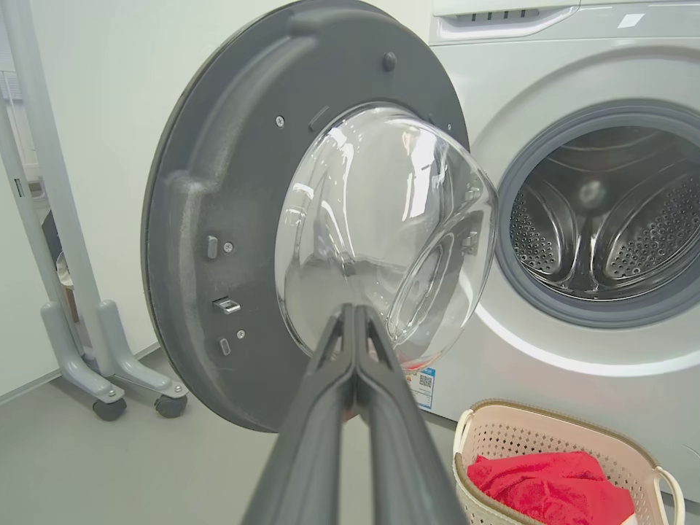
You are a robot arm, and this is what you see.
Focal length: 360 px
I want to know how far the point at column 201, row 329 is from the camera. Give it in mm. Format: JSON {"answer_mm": 262}
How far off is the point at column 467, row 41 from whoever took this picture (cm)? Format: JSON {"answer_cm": 52.7}
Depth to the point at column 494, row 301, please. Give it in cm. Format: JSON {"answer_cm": 63.2}
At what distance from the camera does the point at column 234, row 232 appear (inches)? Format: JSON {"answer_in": 10.6}
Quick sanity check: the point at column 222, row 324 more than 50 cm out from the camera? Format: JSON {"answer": false}
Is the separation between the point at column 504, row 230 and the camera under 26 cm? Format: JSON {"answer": false}
